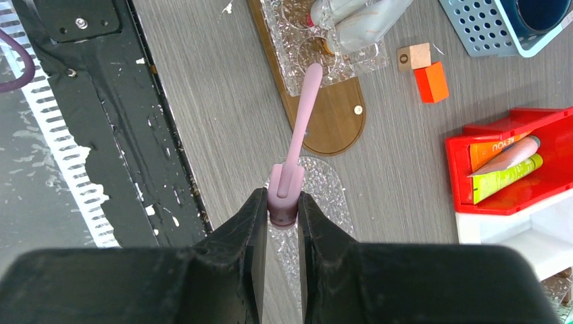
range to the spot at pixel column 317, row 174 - 40.8 centimetres
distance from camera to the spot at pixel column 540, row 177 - 45.7 centimetres
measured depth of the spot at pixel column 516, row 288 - 3.1 centimetres
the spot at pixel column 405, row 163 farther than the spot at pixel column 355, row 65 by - 16.2 centimetres
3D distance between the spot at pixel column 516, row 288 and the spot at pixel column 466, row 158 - 44.3 centimetres
